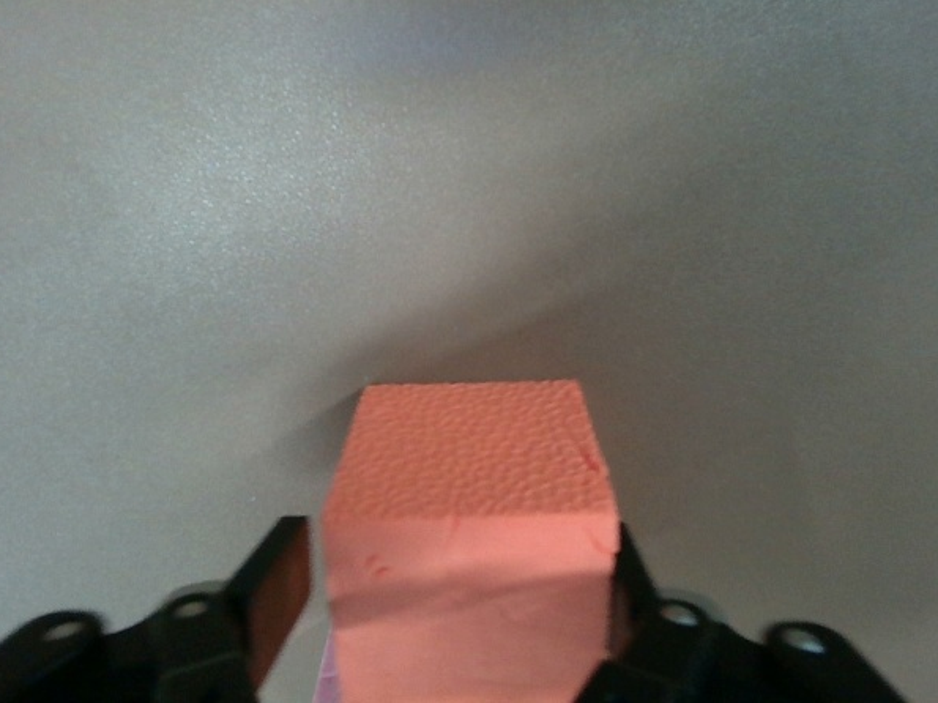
Locate the orange block and estimate the distance from the camera (cm). column 472, row 516, 11.9 cm
